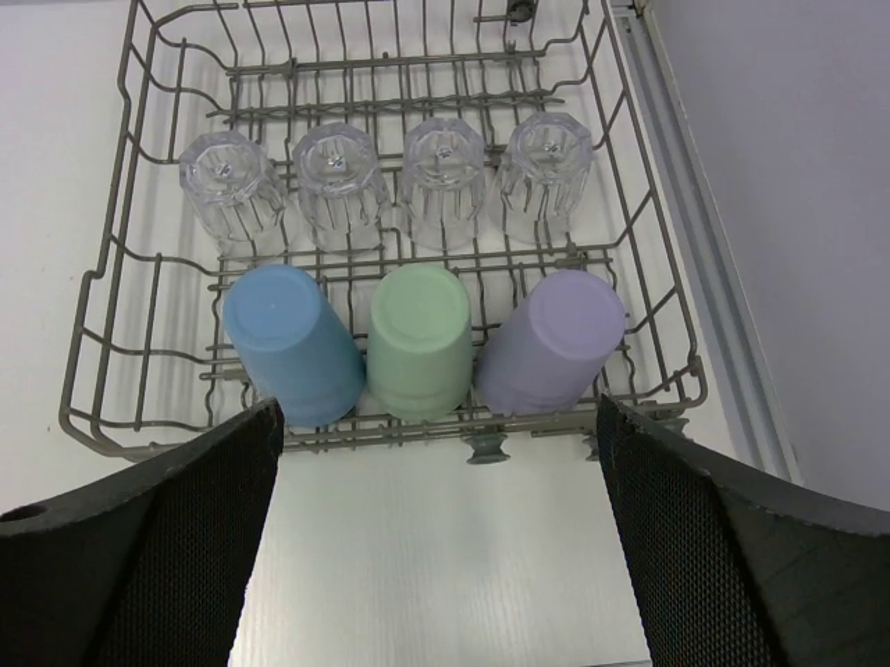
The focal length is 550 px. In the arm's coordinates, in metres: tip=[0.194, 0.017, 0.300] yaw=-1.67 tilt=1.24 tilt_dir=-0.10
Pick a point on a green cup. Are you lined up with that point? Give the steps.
Green cup: pixel (419, 336)
Going straight down, the gripper lands at: (438, 498)
Error right in the image ~ -0.010 m
Error up in the image ~ 0.080 m
Image right, in the arm's axes = (cos(yaw), sin(yaw)) = (cos(-1.67), sin(-1.67)) = (-0.099, -0.995)
Image up, in the arm's axes = (-sin(yaw), cos(yaw)) = (0.995, -0.099)
Move = error right * image right + error up * image up = -0.010 * (-0.099, -0.995) + 0.080 * (0.995, -0.099) = (0.081, 0.002) m
Target = tip + move = (0.194, 0.017) + (0.081, 0.002) = (0.275, 0.019) m
Length of the move = sqrt(0.081**2 + 0.002**2) = 0.081 m
Lined up (within 0.02 m)? 0.081 >= 0.02, so no
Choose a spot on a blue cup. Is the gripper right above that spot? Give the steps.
Blue cup: pixel (301, 357)
Going straight down, the gripper lands at: (438, 498)
Error right in the image ~ -0.083 m
Error up in the image ~ 0.072 m
Image right, in the arm's axes = (cos(yaw), sin(yaw)) = (cos(-1.67), sin(-1.67)) = (-0.099, -0.995)
Image up, in the arm's axes = (-sin(yaw), cos(yaw)) = (0.995, -0.099)
Move = error right * image right + error up * image up = -0.083 * (-0.099, -0.995) + 0.072 * (0.995, -0.099) = (0.080, 0.075) m
Target = tip + move = (0.194, 0.017) + (0.080, 0.075) = (0.274, 0.092) m
Length of the move = sqrt(0.080**2 + 0.075**2) = 0.110 m
Lined up (within 0.02 m)? 0.110 >= 0.02, so no
